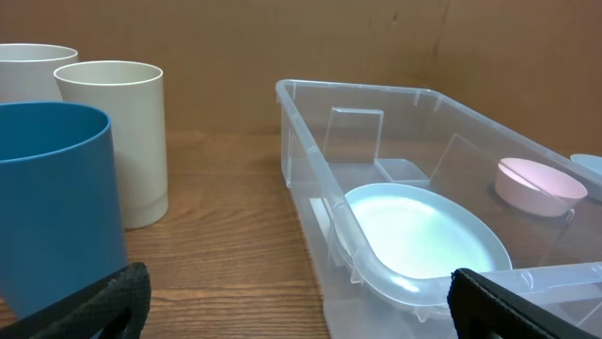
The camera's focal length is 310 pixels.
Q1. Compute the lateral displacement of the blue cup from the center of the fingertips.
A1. 15.3 centimetres left

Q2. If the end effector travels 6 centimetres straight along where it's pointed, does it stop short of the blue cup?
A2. yes

